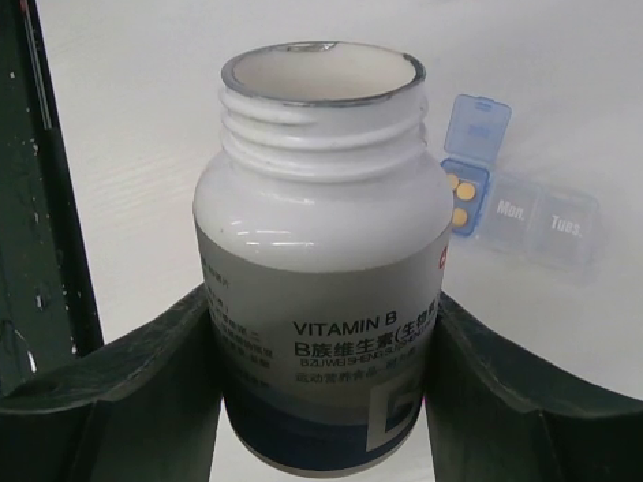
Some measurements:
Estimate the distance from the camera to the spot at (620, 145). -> It's roughly 29.1cm from the lens.
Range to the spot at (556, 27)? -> Somewhere near 30.6cm.
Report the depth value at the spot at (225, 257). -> 9.3cm.
